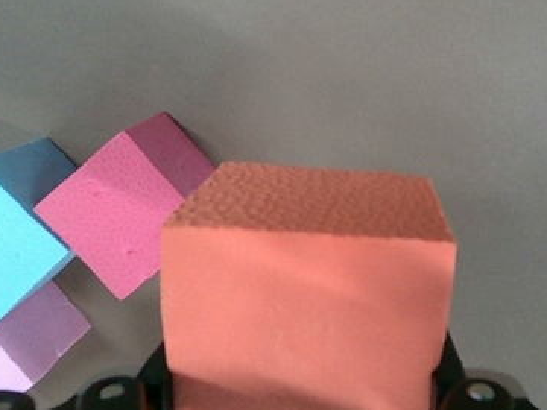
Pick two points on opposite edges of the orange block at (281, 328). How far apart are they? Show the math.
Actual span ≈ 5.7 cm
Edge pixels: (163, 328), (445, 328)
Apparent span = 445 - 163 = 282 px
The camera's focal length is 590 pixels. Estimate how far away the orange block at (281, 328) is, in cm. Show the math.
Depth = focal length × actual span / apparent span = 590 × 5.7 / 282 = 11.9 cm
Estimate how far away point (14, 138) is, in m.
0.327
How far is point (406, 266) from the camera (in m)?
0.114
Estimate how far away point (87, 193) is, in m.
0.269
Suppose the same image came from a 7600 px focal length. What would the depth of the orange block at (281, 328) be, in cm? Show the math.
Depth = focal length × actual span / apparent span = 7600 × 5.7 / 282 = 153.6 cm
